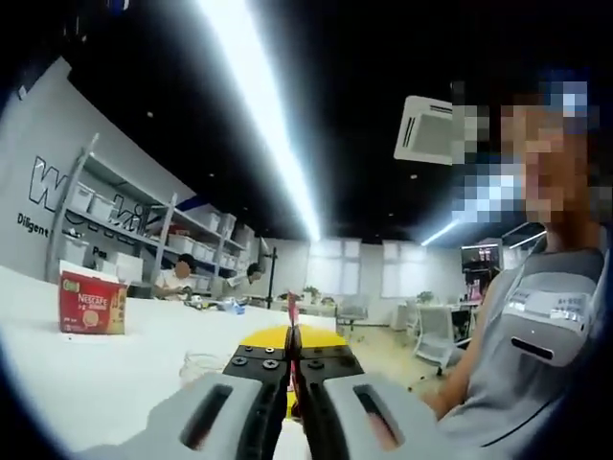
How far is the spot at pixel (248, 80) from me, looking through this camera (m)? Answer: 1.31
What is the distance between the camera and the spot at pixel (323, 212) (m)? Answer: 4.07
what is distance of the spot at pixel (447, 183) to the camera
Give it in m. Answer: 2.40
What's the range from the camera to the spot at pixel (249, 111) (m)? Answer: 1.79
